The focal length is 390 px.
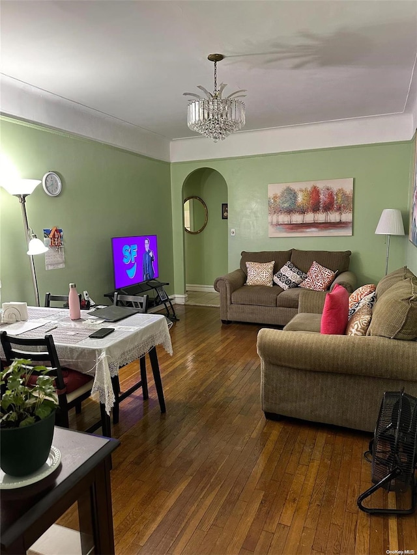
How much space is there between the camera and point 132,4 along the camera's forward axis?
236cm

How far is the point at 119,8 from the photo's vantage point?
7.91ft

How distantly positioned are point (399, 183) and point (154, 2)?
416cm

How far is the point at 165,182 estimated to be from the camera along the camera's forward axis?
21.1ft

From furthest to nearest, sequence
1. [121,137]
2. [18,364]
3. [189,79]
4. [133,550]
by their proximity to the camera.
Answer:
1. [121,137]
2. [189,79]
3. [133,550]
4. [18,364]

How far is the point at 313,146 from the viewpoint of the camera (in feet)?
18.5

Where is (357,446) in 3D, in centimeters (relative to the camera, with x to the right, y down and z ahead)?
(96, 110, 254)

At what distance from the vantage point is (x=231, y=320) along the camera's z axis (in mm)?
5555

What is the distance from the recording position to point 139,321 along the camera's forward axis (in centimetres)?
285

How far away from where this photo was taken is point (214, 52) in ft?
10.1

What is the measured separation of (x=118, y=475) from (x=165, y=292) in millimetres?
4185

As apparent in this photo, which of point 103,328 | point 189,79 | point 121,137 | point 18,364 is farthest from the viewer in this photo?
point 121,137

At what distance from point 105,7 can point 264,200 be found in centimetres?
398

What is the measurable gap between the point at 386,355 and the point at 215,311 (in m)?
4.08

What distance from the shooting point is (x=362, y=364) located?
2.48 metres

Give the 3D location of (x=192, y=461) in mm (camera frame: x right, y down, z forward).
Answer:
(-99, 1143, 2439)

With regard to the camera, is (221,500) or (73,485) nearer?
(73,485)

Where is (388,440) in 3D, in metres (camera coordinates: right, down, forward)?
(0.95, 0.85, 2.07)

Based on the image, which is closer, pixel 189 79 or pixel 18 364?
pixel 18 364

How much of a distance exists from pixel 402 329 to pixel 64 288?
11.4ft

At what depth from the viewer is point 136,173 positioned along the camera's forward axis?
222 inches

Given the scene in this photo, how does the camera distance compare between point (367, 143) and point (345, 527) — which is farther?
point (367, 143)

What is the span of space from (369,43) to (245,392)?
9.65 ft
